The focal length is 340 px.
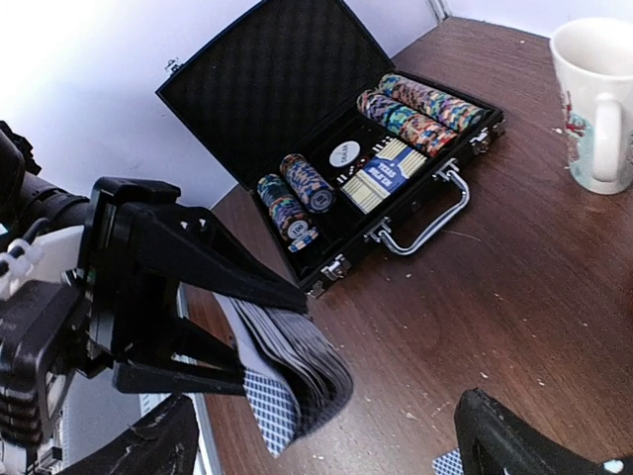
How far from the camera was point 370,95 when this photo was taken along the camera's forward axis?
0.433m

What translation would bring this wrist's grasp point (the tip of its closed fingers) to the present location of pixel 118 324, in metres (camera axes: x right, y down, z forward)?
(-0.091, -0.015, 0.034)

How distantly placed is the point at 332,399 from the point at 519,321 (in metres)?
0.198

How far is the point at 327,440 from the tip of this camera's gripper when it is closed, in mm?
219

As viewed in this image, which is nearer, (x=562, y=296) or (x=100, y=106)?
(x=562, y=296)

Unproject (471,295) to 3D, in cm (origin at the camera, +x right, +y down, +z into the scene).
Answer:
(13.2, 5.3, 27.1)

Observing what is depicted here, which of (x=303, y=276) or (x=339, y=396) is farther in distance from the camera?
(x=303, y=276)

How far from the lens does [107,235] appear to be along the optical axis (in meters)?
0.124

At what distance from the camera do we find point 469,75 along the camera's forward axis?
42.1 cm

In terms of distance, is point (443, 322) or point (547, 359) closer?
point (547, 359)

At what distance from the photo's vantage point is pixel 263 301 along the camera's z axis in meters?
0.135

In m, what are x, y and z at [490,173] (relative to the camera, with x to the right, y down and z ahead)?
(0.180, -0.064, 0.323)

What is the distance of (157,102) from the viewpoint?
0.500 metres

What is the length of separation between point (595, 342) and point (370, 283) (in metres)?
0.221

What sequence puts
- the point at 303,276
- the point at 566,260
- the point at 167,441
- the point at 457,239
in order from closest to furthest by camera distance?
the point at 167,441, the point at 566,260, the point at 457,239, the point at 303,276

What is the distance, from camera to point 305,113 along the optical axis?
1.538 feet

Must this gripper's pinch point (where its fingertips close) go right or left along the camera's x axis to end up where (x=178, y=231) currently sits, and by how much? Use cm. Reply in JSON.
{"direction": "left", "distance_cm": 5.8}

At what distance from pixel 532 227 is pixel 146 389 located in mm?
318

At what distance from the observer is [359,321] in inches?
12.57

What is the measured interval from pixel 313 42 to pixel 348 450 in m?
0.498

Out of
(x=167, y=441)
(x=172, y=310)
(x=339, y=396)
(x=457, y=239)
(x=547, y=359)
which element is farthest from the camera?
(x=457, y=239)

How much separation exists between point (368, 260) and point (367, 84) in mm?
277

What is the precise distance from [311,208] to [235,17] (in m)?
0.359

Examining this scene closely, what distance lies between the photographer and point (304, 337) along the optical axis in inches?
4.85

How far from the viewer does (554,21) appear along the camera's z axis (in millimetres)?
348

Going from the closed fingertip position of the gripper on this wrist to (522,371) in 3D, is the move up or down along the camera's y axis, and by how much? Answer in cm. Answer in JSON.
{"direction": "down", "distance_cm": 5.1}

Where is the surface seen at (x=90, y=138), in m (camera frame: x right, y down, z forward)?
(-0.408, -0.170, 0.482)
